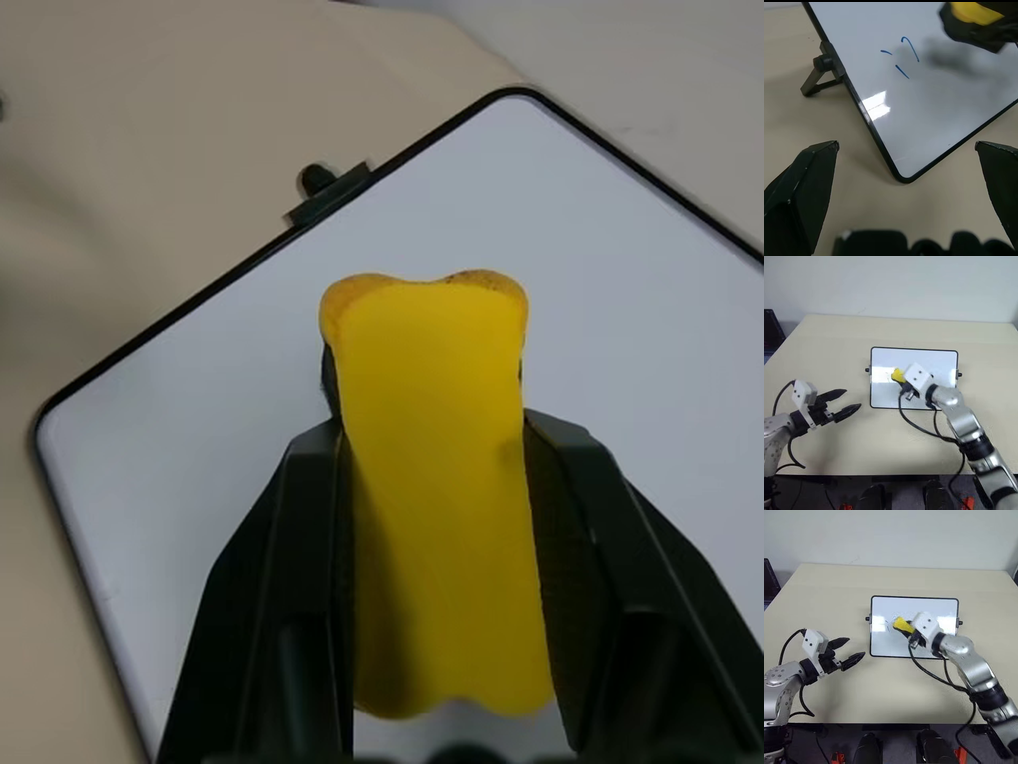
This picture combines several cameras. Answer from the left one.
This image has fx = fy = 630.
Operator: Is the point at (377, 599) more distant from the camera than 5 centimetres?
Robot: yes
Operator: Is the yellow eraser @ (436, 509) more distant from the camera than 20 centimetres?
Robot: no
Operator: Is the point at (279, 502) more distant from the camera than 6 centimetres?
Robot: yes
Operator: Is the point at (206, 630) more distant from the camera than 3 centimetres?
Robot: yes
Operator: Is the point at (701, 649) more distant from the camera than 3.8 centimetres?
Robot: yes
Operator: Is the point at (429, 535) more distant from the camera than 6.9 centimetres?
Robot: yes
